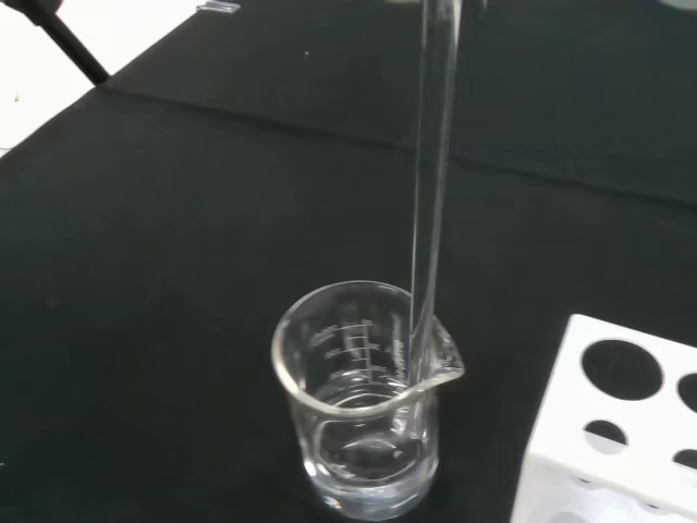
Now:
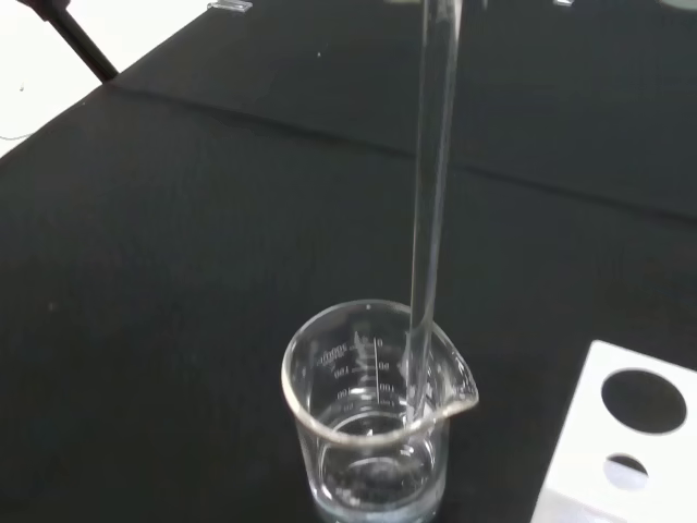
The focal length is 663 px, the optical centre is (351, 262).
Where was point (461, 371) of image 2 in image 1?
[446, 345]
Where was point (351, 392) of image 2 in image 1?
[344, 374]
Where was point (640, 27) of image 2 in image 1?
[622, 18]
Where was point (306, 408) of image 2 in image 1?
[300, 387]
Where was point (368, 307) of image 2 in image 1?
[355, 287]
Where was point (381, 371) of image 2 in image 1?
[373, 352]
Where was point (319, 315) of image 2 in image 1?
[308, 295]
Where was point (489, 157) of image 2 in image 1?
[475, 148]
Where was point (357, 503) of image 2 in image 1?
[352, 477]
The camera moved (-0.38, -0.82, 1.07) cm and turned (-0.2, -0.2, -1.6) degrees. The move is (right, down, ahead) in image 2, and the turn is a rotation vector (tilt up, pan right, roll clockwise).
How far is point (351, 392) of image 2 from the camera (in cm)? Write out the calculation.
Same point in image 1: (344, 374)
Lens distortion: small
With the camera's turn undone = (344, 374) rotated by (0.2, 0.2, 1.6) degrees = (343, 371)
Disparity in y = 371 − 392 = -21 px
Pixels from centre = 371 − 262 = 109 px
Depth = (focal length × move down − pixels from centre × move ahead) / disparity = (663 × (-0.82) − 109 × 1.07) / (-21) = (-543.66 − 116.63) / (-21) = -660.29 / (-21) = 31.4 cm
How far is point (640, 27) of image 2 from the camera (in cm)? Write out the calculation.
Same point in image 1: (622, 18)
Lens distortion: small
With the camera's turn undone = (622, 18) rotated by (0.2, 0.2, 1.6) degrees = (632, 23)
Disparity in x = 632 − 640 = -8 px, too small to triangulate
Estimated depth ≈ 64.4 cm
